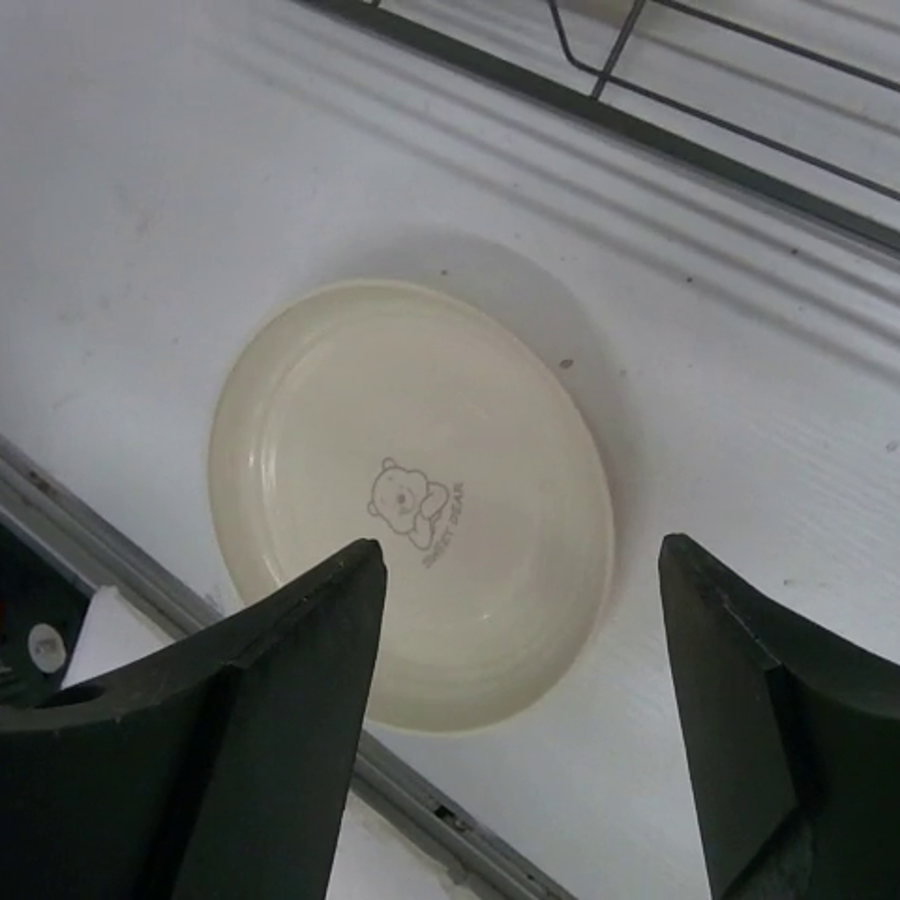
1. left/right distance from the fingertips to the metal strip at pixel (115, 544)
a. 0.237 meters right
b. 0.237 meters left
b.
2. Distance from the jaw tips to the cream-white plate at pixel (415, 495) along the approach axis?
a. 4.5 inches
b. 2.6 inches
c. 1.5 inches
a.
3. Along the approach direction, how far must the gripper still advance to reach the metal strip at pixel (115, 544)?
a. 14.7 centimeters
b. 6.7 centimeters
a.
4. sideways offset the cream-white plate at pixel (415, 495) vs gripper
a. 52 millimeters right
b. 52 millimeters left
b.
